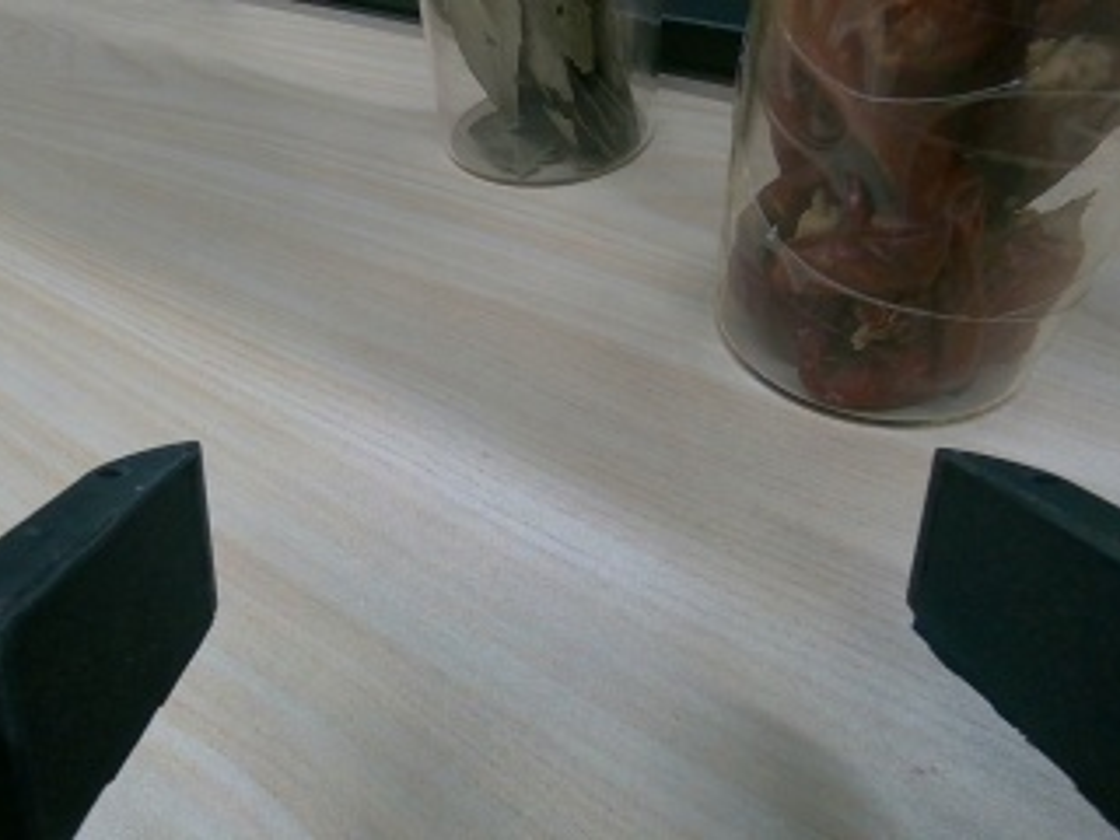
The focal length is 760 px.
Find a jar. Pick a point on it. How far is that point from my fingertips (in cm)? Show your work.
Where the fingertips would meet: at (552, 463), depth ≈ 11.2 cm
Jar: at (540, 61), depth ≈ 19.4 cm
Ahead = object depth − fingertip depth = 19.4 − 11.2 = 8.2 cm
Right of the fingertips ≈ 0.4 cm
Down from the fingertips ≈ -9.8 cm
Distance = √(ahead² + right² + down²) = √(8.2² + 0.4² + (-9.8)²) = 12.8 cm
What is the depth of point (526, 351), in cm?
17.3
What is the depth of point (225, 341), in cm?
18.7
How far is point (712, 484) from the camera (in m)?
0.144
